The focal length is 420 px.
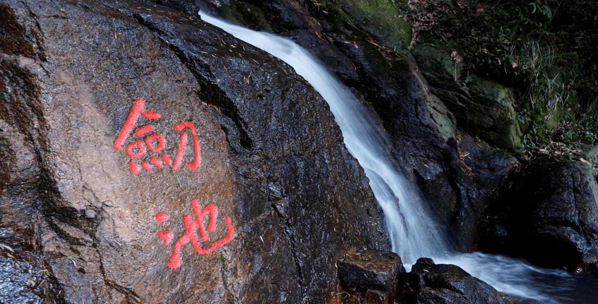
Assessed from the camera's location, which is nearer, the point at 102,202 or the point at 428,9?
the point at 102,202

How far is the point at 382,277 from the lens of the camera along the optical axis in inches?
135

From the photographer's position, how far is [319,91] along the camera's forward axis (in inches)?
203

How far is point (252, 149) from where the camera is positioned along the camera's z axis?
3195mm

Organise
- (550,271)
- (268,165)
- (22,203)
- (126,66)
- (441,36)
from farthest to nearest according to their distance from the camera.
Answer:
(441,36) > (550,271) > (268,165) > (126,66) > (22,203)

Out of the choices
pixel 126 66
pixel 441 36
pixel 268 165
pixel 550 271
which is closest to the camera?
pixel 126 66

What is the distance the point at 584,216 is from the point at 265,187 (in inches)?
171

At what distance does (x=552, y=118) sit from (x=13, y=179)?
7.93 meters

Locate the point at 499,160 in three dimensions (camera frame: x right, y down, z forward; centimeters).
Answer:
(283, 12, 599)

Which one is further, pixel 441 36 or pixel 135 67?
pixel 441 36

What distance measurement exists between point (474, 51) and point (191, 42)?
5388 mm

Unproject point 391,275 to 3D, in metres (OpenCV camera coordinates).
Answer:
(0.77, 1.03, 3.52)

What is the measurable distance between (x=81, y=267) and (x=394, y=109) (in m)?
4.47

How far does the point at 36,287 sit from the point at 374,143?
4.06 metres

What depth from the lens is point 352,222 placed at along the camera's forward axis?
387cm

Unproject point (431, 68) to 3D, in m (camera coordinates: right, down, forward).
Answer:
(2.12, -1.34, 6.79)

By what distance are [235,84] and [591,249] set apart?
4832 mm

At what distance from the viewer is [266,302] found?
9.52 ft

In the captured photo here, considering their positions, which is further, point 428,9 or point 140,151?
point 428,9

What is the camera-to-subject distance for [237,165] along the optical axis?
9.98 feet

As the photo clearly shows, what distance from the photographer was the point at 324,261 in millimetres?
3459

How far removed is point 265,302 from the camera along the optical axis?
9.51 ft

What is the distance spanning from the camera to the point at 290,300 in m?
3.10
